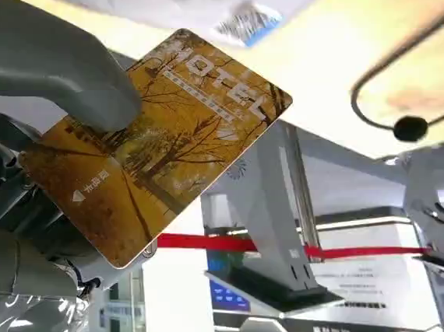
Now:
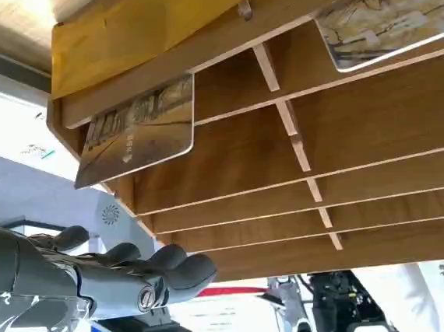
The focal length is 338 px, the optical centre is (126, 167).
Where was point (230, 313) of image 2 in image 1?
[366, 275]
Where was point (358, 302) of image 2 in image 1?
out of view
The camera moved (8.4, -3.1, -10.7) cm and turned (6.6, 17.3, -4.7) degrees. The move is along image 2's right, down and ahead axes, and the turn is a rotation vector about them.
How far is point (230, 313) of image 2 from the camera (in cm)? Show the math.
Same point in image 1: (366, 275)
Lens distortion: small
Without the rotation = (366, 275) rotated by (-6.6, -17.3, 4.7) degrees = (233, 314)
Disparity in x = 233 - 230 = 3 px, too small to triangulate
Depth by eye ≈ 732.1 cm
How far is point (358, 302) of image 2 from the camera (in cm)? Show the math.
Same point in image 1: out of view, so can't triangulate
Depth by eye ≈ 177.8 cm
